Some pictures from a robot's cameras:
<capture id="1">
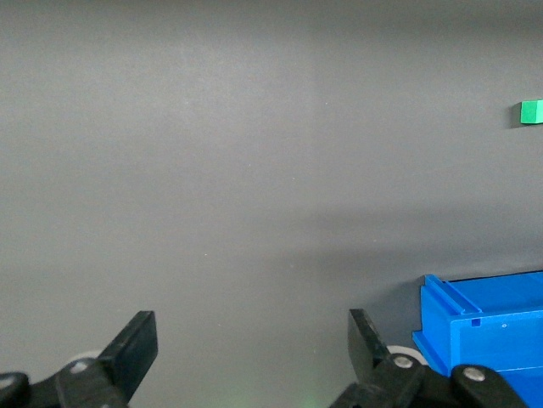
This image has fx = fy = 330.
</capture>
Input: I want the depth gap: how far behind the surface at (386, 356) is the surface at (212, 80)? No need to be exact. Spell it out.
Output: Forty-three centimetres
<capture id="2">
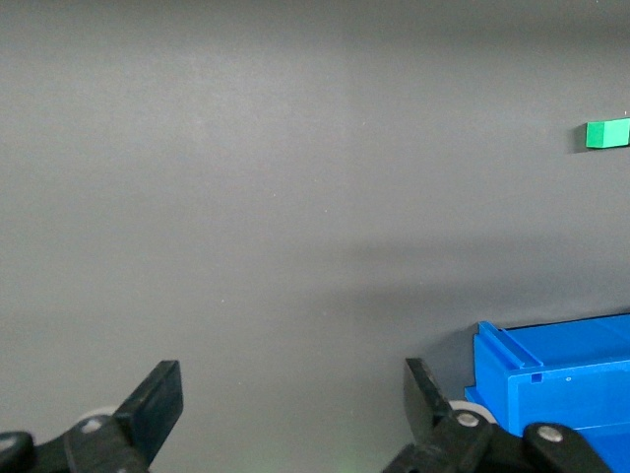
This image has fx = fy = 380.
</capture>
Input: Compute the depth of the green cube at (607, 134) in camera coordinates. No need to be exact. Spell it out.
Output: Fifty-two centimetres
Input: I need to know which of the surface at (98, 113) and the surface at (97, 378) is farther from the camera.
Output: The surface at (97, 378)
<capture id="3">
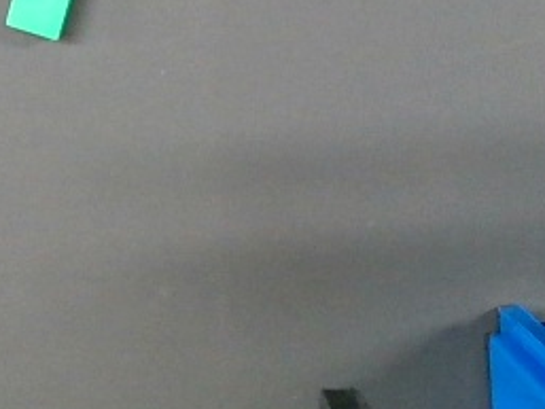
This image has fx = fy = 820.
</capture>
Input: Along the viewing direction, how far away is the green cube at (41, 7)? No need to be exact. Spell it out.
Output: Fifty centimetres
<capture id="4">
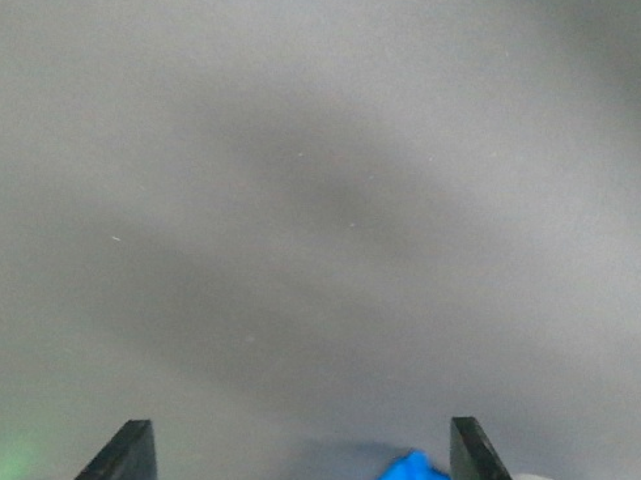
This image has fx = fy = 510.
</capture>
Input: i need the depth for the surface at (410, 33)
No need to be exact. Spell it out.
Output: Thirty-nine centimetres
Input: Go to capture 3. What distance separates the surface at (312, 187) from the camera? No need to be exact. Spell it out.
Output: Sixty centimetres
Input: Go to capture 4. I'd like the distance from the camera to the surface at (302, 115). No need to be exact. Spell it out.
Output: Forty-one centimetres
